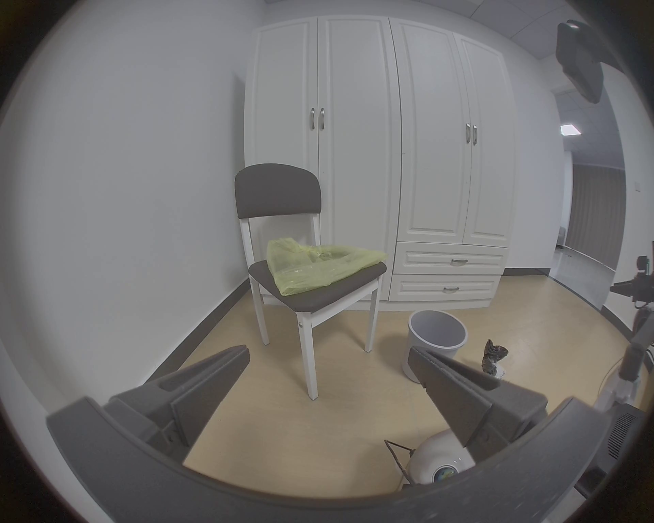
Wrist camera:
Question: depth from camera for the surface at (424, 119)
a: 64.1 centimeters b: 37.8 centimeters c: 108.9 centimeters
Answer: a

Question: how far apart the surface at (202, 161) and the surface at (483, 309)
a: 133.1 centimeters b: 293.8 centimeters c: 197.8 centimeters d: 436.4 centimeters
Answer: c

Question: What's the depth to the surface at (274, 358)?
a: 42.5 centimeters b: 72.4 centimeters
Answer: b

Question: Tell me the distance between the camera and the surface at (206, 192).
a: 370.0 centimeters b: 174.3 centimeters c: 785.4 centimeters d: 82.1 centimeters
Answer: d

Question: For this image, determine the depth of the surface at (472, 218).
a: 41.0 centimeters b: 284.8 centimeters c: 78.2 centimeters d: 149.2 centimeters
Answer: c

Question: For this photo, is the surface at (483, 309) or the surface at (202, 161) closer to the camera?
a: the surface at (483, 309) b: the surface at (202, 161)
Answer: b

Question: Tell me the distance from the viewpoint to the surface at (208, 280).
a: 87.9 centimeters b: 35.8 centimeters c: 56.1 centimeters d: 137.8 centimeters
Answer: a

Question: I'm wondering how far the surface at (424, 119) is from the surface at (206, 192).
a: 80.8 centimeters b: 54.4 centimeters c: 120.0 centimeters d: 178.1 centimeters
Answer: c

